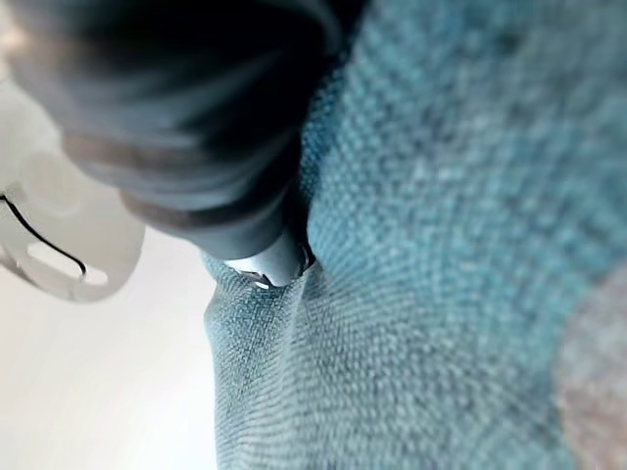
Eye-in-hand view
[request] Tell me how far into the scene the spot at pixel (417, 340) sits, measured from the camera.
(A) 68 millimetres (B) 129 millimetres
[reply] A
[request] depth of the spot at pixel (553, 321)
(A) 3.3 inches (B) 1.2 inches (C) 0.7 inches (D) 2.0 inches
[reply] D
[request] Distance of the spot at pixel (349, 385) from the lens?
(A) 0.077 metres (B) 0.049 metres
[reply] A
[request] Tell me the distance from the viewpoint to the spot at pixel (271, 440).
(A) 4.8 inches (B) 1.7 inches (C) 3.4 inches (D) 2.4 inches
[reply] C
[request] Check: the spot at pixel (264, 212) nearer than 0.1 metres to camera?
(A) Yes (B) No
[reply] A
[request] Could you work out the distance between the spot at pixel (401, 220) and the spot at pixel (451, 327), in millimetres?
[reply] 24 millimetres
